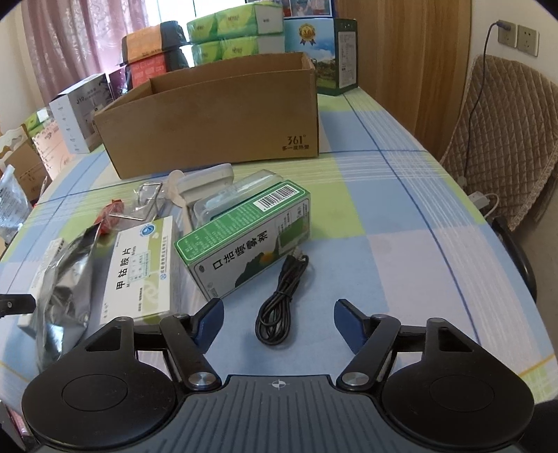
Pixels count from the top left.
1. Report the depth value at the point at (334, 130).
42.1 centimeters
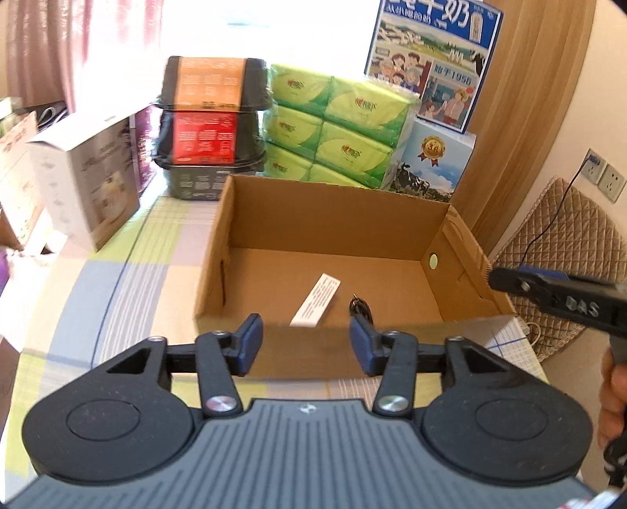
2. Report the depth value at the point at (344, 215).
41.6 centimeters
